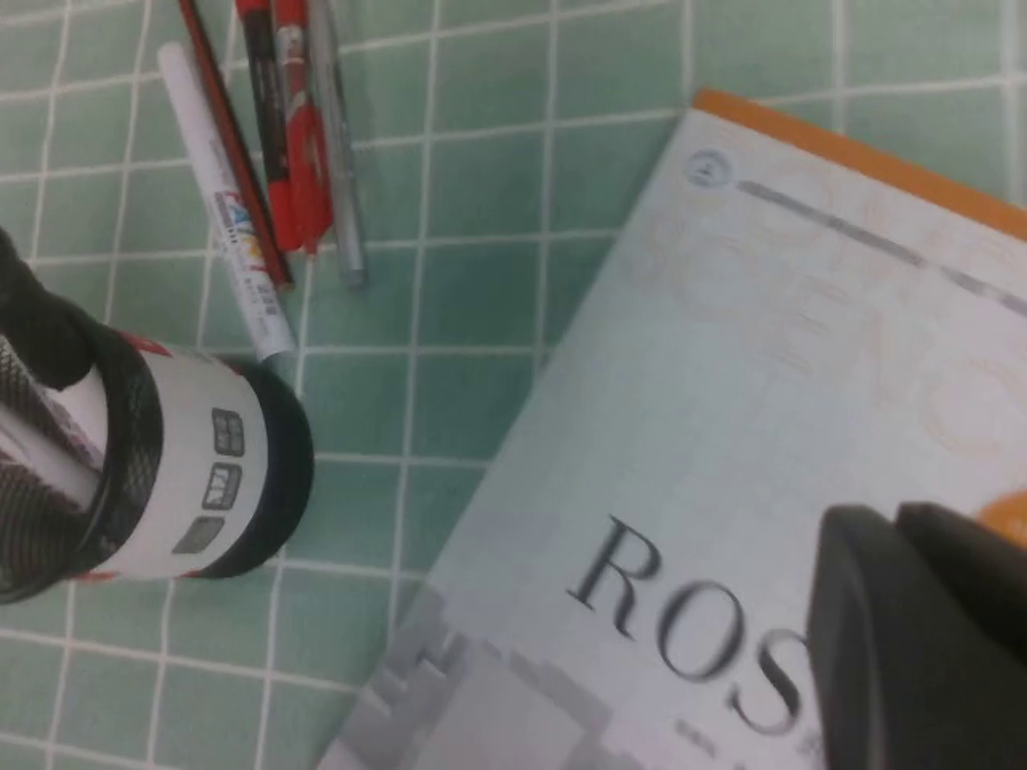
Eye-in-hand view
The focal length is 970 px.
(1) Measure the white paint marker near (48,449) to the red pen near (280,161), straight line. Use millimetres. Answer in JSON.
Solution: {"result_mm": 145}
